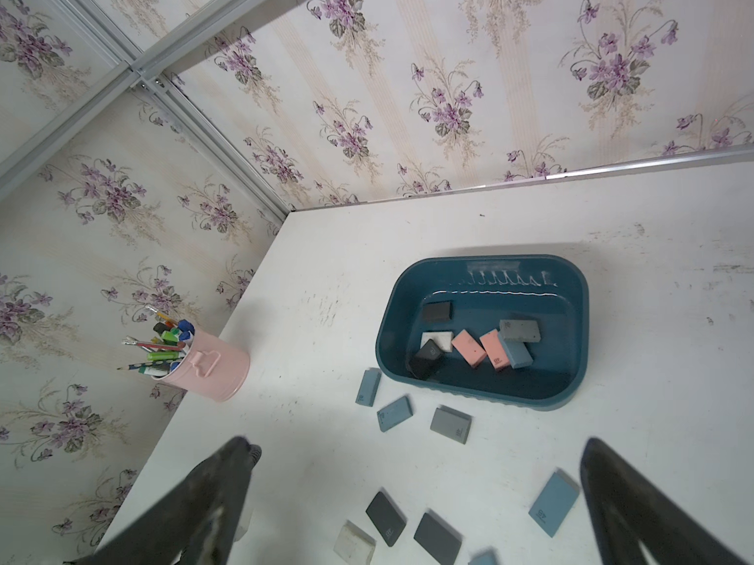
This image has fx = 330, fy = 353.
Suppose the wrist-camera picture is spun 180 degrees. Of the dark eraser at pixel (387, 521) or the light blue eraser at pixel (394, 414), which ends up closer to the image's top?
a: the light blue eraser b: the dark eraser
b: the dark eraser
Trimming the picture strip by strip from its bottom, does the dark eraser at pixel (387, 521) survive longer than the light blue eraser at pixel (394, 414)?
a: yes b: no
b: no
